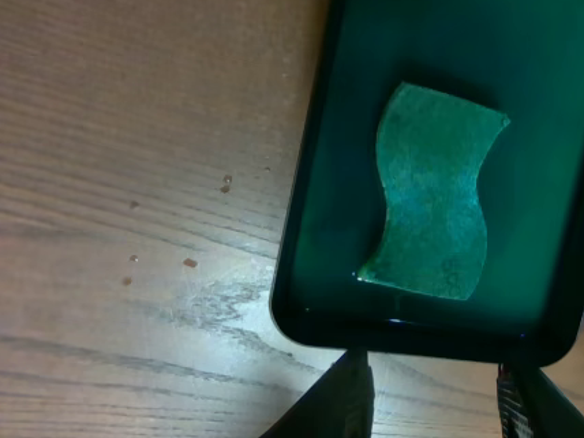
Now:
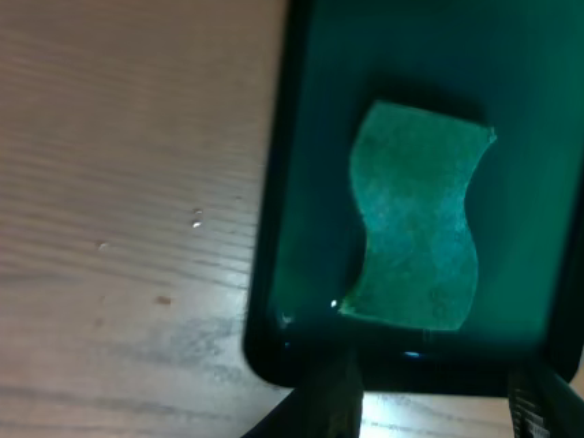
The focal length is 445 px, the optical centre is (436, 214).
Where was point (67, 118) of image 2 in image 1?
[113, 83]
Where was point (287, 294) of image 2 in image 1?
[308, 261]
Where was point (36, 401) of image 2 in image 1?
[61, 356]
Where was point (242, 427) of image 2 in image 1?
[256, 391]
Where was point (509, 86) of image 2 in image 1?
[520, 79]
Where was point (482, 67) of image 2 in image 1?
[496, 60]
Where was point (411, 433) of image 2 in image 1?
[416, 403]
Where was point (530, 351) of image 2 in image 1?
[529, 327]
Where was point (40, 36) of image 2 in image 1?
[94, 5]
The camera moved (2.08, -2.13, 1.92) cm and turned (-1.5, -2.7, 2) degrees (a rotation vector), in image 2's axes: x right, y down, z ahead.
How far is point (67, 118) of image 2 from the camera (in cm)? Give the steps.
Match in image 1: (113, 83)
Lens distortion: small
Corrected for the turn = (113, 83) rotated by (1.5, 2.7, -2) degrees = (137, 85)
Disparity in x = 137 - 67 = 70 px
Pixels from centre = 137 - 436 = -299 px
Depth = (focal length * move right - pixels from centre * move ahead) / disparity = (445 * 2.08 - (-299) * 1.92) / 70 = (925.6 - (-574.08)) / 70 = 1499.68 / 70 = 21.4 cm
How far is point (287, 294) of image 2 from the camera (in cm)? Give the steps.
Match in image 1: (308, 261)
Lens distortion: small
Corrected for the turn = (308, 261) rotated by (1.5, 2.7, -2) degrees = (332, 253)
Disparity in x = 332 - 287 = 45 px
Pixels from centre = 332 - 436 = -104 px
Depth = (focal length * move right - pixels from centre * move ahead) / disparity = (445 * 2.08 - (-104) * 1.92) / 45 = (925.6 - (-199.68)) / 45 = 1125.28 / 45 = 25.0 cm
